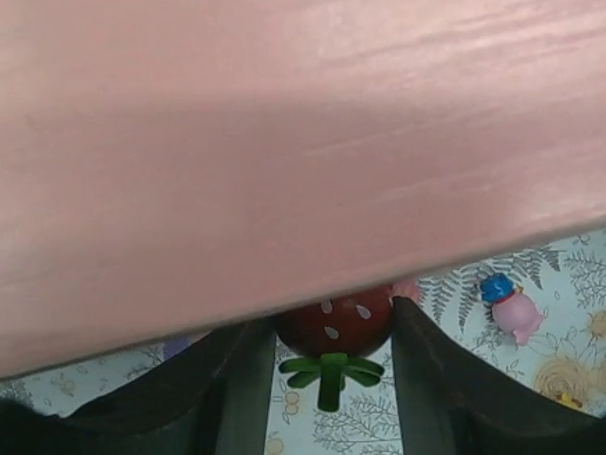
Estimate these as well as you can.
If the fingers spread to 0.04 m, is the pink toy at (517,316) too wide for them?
No.
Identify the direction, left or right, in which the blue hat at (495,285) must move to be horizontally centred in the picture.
Left.
